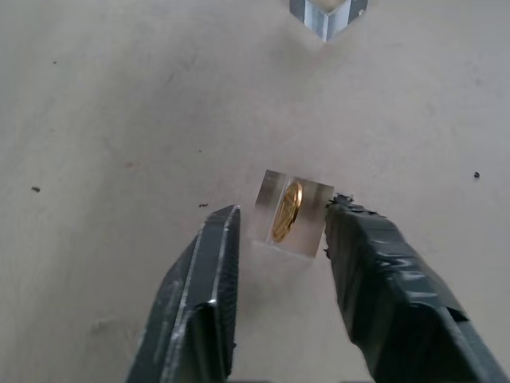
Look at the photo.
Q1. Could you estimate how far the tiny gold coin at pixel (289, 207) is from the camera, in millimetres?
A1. 111 millimetres

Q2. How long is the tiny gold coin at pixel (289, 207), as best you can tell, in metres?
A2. 0.023 metres

